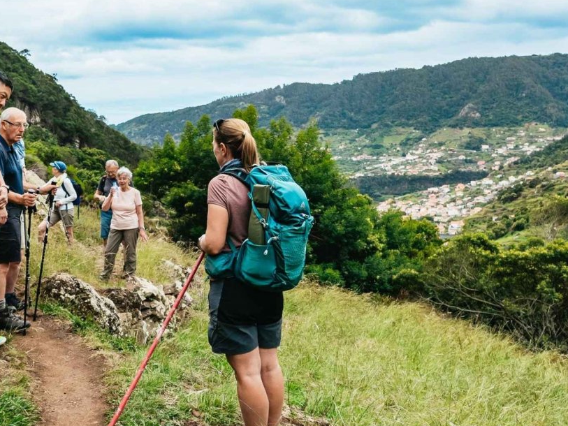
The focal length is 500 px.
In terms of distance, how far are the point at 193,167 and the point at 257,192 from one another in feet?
56.2

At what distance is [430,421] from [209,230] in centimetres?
227

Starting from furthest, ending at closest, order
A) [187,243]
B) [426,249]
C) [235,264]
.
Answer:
[426,249]
[187,243]
[235,264]

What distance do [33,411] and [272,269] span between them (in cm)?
196

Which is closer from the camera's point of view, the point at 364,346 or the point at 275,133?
the point at 364,346

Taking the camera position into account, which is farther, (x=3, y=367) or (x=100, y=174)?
(x=100, y=174)

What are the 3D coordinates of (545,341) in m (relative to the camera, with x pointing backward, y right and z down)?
(-11.84, 5.42, 2.71)

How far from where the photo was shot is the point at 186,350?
512 centimetres

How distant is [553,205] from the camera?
4091cm

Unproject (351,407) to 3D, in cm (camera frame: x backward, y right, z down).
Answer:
(-438, 52, 162)

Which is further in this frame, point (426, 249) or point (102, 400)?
point (426, 249)

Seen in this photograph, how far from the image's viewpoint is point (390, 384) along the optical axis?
5518 mm

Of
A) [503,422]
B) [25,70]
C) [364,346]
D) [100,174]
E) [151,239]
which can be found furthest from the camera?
[25,70]

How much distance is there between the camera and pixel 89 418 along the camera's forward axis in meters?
3.37

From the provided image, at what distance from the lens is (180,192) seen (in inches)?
711

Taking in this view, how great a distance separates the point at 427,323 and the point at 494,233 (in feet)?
150

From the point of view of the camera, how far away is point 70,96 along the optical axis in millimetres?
54276

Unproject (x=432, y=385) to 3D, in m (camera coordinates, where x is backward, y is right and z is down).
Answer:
(-5.84, 1.56, 1.86)

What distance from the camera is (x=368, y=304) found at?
12.7m

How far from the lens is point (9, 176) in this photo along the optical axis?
4.35 m

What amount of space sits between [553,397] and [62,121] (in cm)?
4599

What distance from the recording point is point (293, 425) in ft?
12.9

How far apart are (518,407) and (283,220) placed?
13.1ft
